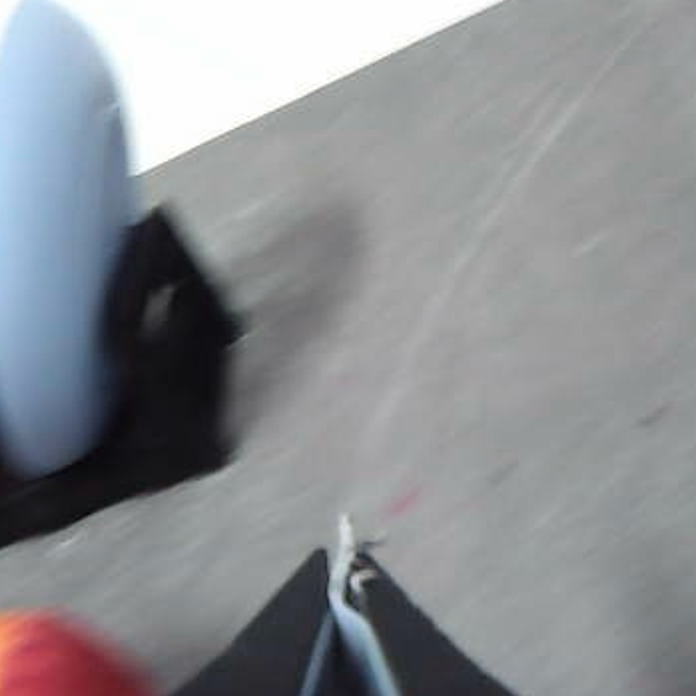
Lining my fingers up with the blue plate at <58, 202> takes a sideways move of 9.5 cm to the left.
To be level with the blue plate at <58, 202>, the gripper must still advance 19.2 cm.
To line the gripper up with the blue plate at <58, 202> in its own frame, it must move 2.4 cm up.
